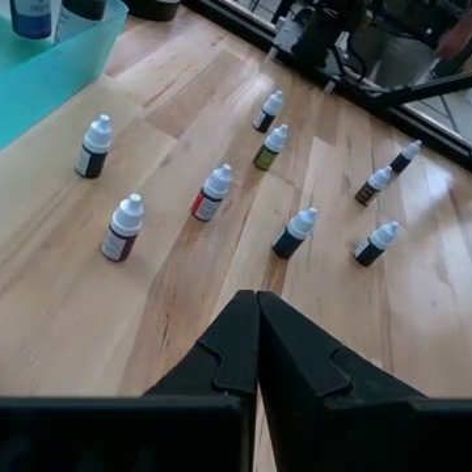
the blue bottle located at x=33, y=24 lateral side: left
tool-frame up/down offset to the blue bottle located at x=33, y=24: 0.108m up
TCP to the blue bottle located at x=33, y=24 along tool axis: 0.319m
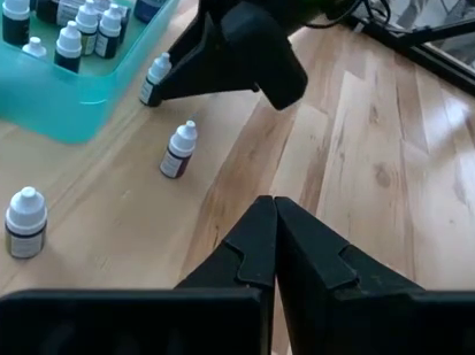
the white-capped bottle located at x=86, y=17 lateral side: left
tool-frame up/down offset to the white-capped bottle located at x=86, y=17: 0.055m up
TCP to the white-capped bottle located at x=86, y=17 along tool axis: 0.236m
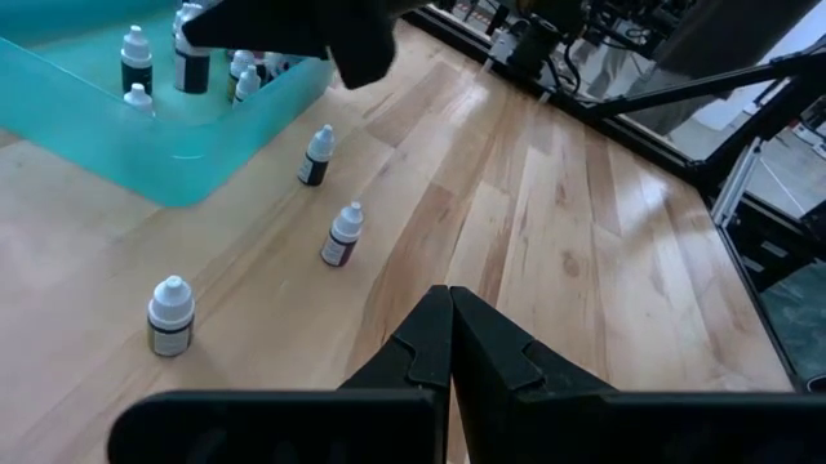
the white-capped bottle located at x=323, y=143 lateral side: left
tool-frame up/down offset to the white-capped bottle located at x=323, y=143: 0.015m up
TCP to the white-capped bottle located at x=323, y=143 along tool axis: 0.211m
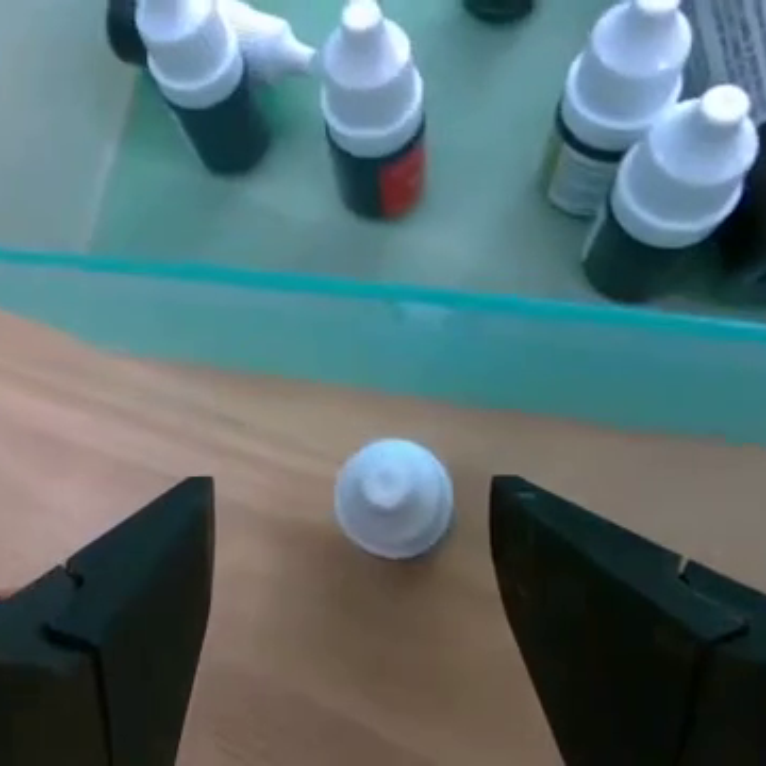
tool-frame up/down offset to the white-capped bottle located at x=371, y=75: 0.063m up
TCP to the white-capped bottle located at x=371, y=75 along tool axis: 0.024m
